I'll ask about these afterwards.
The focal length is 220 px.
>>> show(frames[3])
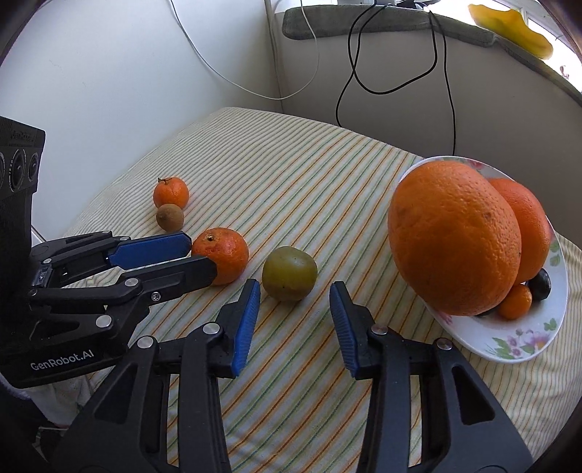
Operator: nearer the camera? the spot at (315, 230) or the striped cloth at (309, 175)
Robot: The spot at (315, 230)
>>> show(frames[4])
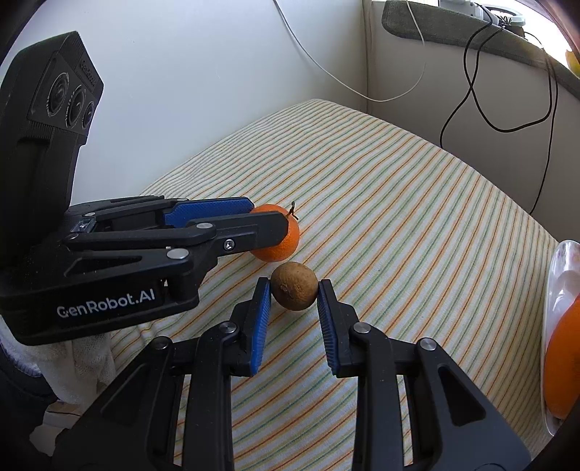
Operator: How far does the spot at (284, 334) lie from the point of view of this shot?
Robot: Roughly 11.9 cm
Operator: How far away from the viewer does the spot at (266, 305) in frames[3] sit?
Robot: Roughly 13.3 cm
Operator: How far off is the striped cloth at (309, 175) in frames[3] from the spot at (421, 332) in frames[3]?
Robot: Roughly 16.0 cm
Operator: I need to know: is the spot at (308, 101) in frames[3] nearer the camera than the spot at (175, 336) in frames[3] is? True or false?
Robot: False
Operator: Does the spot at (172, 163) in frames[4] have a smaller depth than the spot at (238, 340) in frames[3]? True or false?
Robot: False
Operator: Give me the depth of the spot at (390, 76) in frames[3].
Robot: Roughly 29.8 cm
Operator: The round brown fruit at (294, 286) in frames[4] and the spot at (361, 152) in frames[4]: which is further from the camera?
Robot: The spot at (361, 152) in frames[4]
